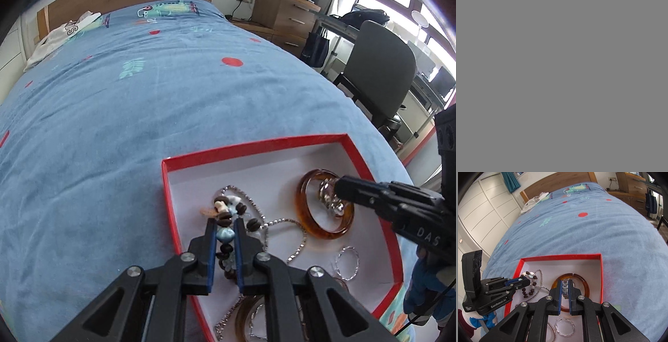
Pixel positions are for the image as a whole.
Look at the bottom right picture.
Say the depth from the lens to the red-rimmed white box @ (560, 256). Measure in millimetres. Around 159 millimetres
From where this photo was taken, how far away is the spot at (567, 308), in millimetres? Around 126 millimetres
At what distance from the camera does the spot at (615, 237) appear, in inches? Around 6.7 inches
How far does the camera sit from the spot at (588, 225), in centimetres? Around 23.7 centimetres
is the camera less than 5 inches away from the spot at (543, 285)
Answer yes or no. No
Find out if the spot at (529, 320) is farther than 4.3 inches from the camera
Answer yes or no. No
